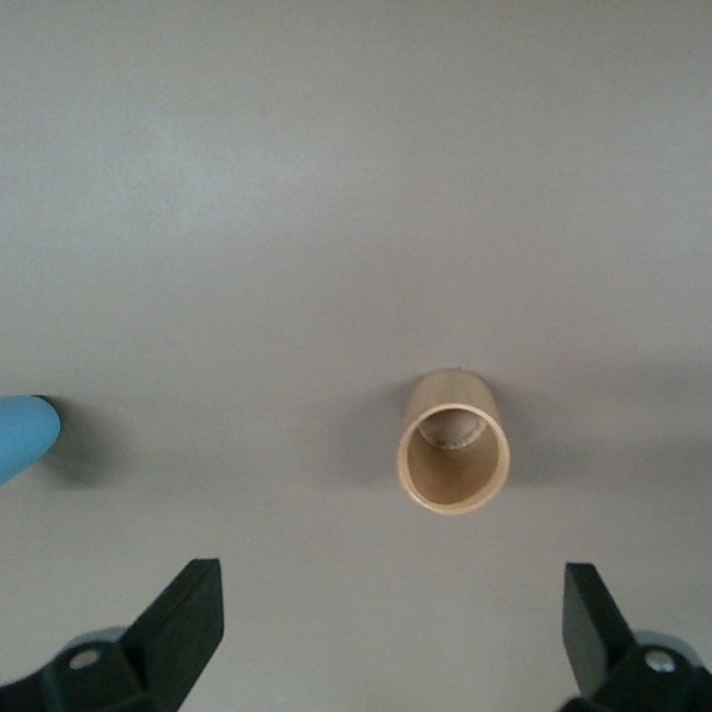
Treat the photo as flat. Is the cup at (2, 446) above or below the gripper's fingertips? above
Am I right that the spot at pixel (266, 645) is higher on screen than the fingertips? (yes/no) no
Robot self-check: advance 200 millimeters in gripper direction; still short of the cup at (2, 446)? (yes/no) yes
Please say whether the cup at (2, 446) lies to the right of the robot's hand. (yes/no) no
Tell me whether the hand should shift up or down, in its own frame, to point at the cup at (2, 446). down
